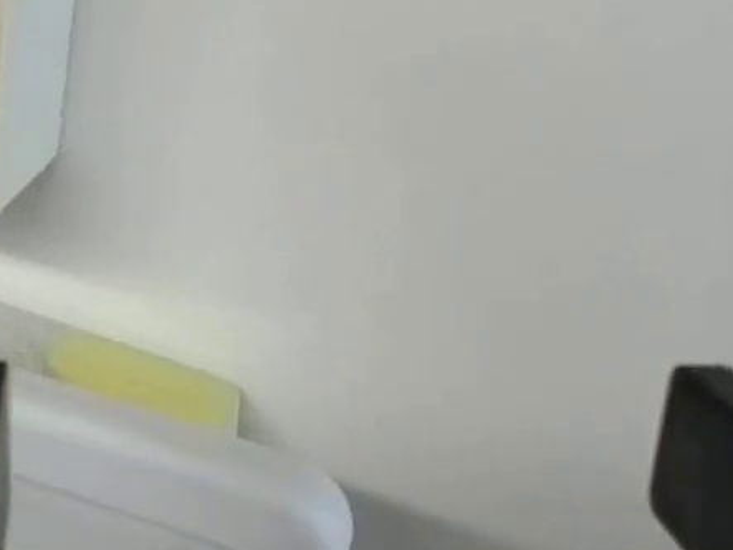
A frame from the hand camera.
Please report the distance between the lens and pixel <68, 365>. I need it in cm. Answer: 42 cm.
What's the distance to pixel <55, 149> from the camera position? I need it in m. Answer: 0.39 m.
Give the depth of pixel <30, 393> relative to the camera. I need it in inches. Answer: 12 in.
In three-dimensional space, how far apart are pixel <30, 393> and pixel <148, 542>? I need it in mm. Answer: 49 mm.
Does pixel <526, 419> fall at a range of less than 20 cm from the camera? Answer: No.
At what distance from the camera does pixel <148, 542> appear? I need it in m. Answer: 0.30 m.
